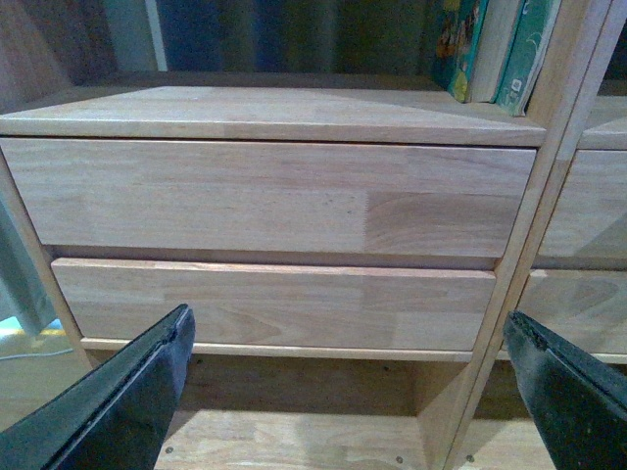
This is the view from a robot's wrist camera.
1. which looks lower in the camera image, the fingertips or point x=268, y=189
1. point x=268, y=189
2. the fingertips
2.
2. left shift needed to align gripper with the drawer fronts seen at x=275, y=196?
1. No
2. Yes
2.
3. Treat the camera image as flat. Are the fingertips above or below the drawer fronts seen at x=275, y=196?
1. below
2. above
1.
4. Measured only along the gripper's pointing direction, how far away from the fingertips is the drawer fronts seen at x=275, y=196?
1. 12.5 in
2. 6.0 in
1.
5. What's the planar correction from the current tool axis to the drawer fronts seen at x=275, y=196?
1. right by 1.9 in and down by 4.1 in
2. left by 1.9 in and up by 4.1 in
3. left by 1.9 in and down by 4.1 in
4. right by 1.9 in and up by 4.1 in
3.
